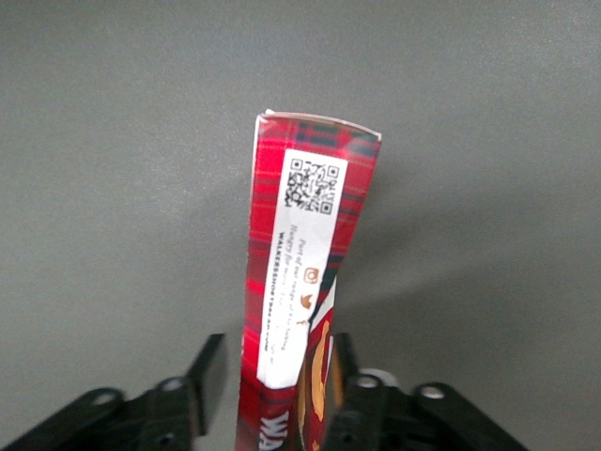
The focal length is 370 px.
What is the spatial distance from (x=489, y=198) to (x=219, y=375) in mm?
177

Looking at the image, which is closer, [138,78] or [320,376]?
[320,376]

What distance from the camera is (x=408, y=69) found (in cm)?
20.7

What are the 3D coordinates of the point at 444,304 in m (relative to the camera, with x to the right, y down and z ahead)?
(0.086, 0.045, 0.221)

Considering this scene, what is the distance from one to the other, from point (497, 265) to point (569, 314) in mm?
55

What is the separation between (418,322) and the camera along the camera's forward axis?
0.222 meters

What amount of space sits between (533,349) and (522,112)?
0.468ft

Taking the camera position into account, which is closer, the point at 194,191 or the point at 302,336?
the point at 302,336

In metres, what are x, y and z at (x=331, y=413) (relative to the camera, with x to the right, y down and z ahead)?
(0.016, 0.107, 0.212)

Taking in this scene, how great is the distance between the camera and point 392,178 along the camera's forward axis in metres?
0.213

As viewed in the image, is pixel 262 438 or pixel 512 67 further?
pixel 512 67

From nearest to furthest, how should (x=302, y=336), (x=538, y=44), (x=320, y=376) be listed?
1. (x=302, y=336)
2. (x=320, y=376)
3. (x=538, y=44)

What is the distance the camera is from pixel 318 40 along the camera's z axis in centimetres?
20.6

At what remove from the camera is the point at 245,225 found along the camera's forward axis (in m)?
0.217

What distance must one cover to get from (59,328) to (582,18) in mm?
356

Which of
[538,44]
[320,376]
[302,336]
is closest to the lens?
[302,336]

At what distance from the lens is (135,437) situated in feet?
0.333

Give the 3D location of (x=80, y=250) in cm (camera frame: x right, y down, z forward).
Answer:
(-13.5, 1.2, 21.9)

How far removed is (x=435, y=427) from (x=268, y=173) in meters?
0.085

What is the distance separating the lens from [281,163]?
0.112 meters

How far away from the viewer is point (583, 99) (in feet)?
0.681

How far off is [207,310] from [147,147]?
10.3 cm

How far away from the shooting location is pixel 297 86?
208mm
